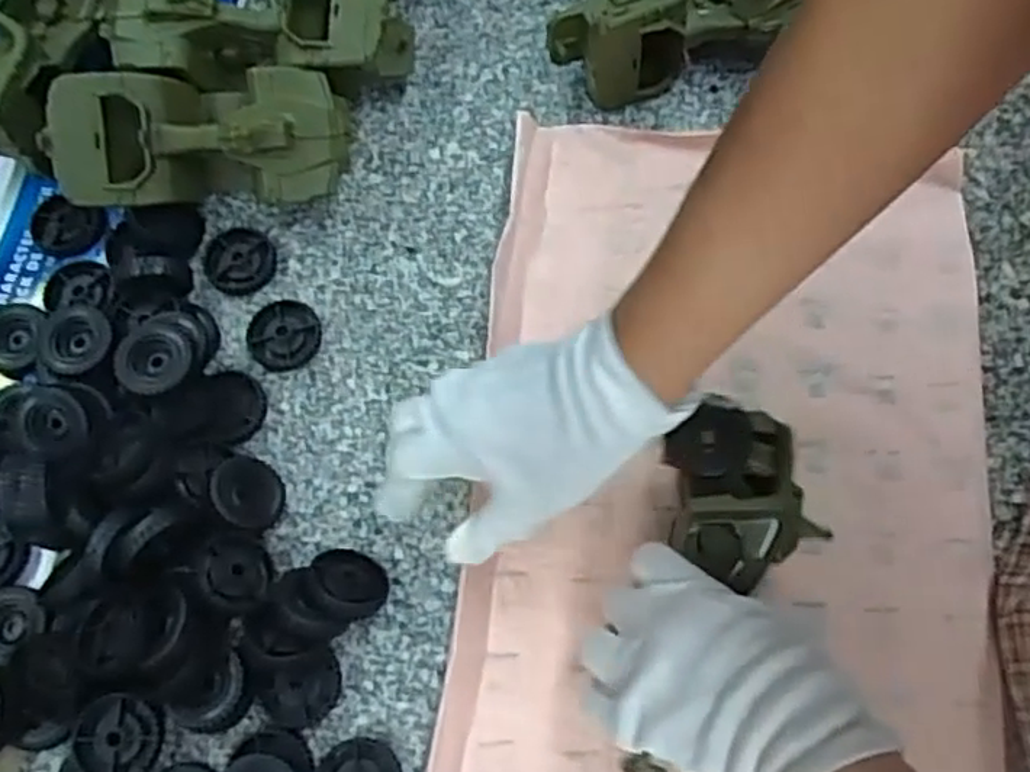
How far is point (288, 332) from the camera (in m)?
0.543
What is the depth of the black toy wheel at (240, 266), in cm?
56.9
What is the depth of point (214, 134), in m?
0.521
